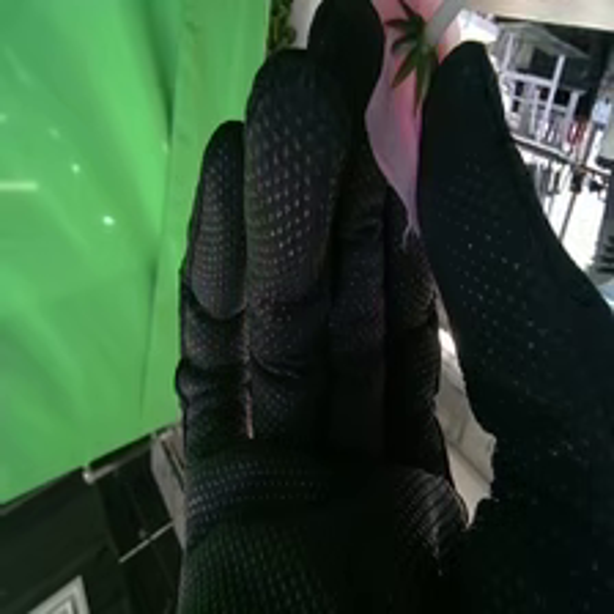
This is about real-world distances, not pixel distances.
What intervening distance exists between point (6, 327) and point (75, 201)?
0.267 metres

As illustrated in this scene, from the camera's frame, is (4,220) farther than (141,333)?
No

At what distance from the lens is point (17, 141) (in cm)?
80.6

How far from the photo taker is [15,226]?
2.761 ft

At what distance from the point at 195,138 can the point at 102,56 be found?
30.3cm

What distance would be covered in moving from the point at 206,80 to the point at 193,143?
0.135 meters

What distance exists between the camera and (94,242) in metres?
0.991

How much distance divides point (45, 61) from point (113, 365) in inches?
22.60

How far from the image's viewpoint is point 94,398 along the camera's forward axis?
1095mm

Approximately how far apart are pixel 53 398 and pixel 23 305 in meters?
0.204

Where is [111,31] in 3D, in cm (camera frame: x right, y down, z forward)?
(-58.1, -45.0, 89.6)

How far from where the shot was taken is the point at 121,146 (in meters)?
0.983

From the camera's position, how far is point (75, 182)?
36.19 inches

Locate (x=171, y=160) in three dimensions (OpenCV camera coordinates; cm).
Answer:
(-48.5, -28.5, 108.1)

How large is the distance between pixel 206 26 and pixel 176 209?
0.376 m

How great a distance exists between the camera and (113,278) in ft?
3.457

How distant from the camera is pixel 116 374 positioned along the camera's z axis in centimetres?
112.6

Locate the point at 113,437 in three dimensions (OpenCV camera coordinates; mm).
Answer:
(-743, 283, 1165)

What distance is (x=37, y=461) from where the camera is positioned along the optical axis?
1006mm
